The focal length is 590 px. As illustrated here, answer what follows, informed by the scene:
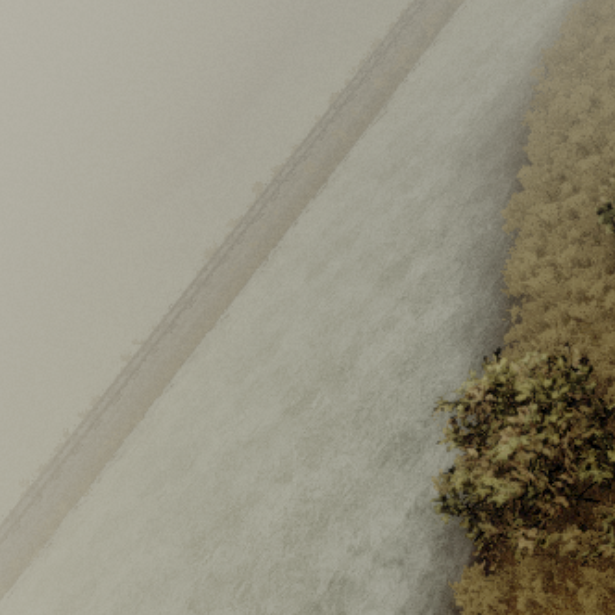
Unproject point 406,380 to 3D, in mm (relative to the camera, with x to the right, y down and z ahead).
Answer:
(2488, 1899, 14808)

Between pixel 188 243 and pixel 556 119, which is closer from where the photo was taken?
pixel 556 119

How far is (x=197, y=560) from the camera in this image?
1627 cm

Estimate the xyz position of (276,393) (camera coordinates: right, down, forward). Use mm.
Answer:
(-1017, 2904, 19333)

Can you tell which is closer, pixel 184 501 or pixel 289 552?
pixel 289 552

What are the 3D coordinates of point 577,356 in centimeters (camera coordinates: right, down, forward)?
(382, 73, 834)

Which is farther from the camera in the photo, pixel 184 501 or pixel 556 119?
pixel 184 501

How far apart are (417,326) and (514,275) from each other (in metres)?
3.07

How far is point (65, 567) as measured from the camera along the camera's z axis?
880 inches

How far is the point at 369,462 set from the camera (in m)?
13.8

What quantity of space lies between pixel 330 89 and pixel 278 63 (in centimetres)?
2871

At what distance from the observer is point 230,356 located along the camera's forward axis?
24121 millimetres

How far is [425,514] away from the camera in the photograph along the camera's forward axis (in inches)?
453

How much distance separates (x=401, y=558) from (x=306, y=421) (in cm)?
624

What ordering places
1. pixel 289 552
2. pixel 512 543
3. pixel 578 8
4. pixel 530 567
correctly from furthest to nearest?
pixel 578 8 > pixel 289 552 > pixel 512 543 > pixel 530 567

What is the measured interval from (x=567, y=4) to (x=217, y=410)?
1979 centimetres

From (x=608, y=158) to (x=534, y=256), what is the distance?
3.23m

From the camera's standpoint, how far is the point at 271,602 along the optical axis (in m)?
13.0

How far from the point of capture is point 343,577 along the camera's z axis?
12.0 m

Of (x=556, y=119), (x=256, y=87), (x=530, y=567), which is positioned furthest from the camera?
(x=256, y=87)

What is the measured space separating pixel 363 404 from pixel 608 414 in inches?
312
